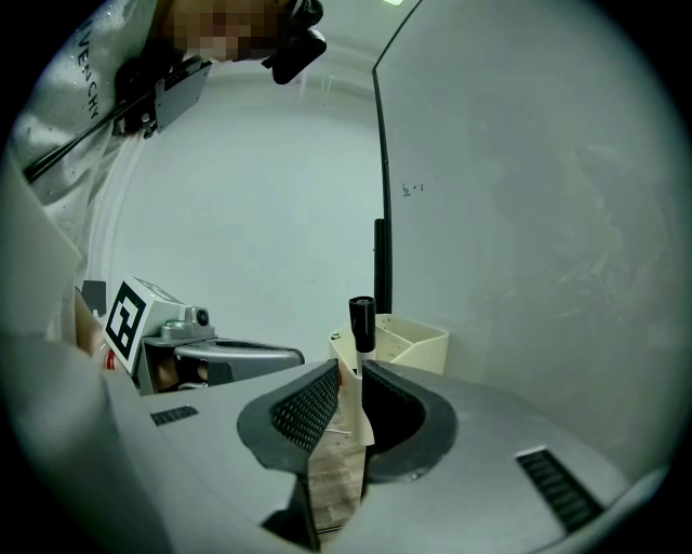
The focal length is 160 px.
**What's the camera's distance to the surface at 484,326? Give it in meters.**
0.123 meters

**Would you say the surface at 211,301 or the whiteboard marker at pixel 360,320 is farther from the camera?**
the surface at 211,301

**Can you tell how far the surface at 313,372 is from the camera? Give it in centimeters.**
7.7 centimeters

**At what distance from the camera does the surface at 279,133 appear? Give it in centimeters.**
62.5 centimeters

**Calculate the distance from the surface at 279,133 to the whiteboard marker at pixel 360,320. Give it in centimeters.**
97.1 centimeters

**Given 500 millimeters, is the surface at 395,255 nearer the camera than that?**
yes

